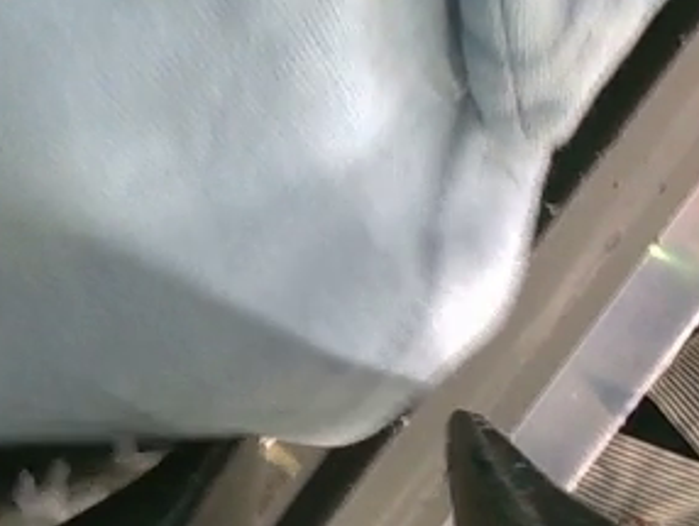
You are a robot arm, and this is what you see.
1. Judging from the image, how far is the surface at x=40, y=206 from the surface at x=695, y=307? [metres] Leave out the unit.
0.611
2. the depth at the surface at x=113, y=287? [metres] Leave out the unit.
0.099
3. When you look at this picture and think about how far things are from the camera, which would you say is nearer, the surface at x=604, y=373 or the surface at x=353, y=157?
surface at x=353, y=157
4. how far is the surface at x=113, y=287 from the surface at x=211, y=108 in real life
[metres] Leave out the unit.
0.021
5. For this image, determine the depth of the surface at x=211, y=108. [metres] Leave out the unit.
0.097
